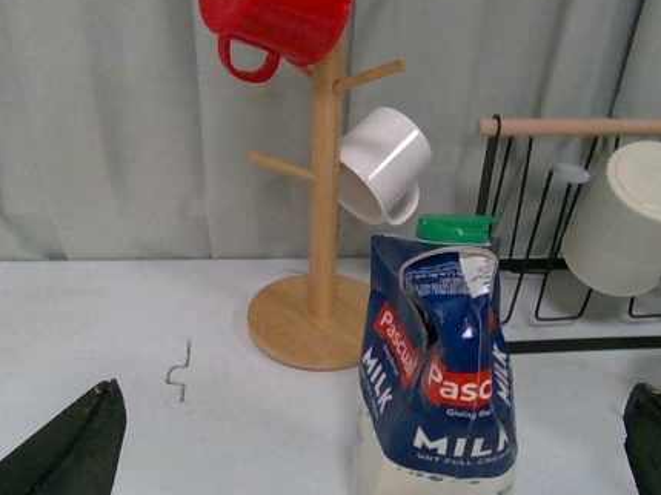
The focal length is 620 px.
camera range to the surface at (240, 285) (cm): 57.7
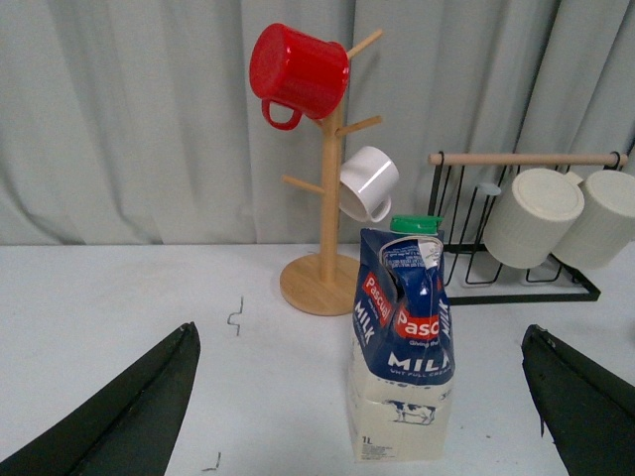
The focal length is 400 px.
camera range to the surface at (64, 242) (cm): 60.3
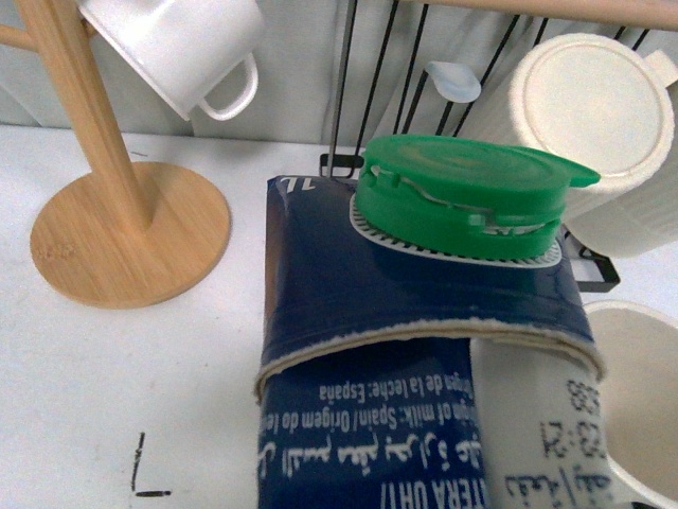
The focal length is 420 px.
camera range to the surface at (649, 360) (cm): 22.4
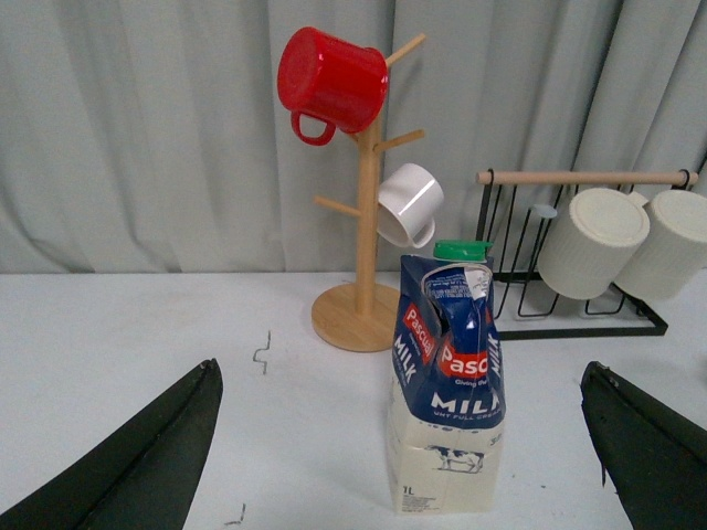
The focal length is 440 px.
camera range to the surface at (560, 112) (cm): 49.6
